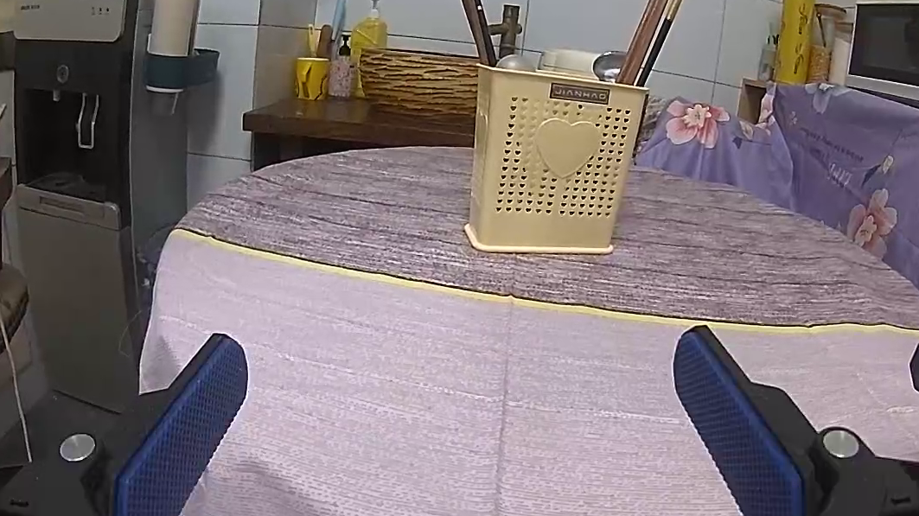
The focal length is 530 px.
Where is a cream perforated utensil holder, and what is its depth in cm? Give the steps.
Location: (553, 138)
Edges: (473, 157), (628, 171)
Size in the image = sqrt((628 - 473)^2 + (171 - 157)^2) = 156 px
True size: about 13.8 cm
Distance from the camera = focal length * true size / size in the image = 530 * 13.8 / 156 = 46.9 cm
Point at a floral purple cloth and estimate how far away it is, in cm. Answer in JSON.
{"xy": [884, 158], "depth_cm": 78.9}
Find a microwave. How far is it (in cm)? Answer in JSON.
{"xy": [899, 64], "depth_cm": 85.9}
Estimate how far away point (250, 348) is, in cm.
27.0
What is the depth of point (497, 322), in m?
0.336
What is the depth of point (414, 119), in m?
1.096
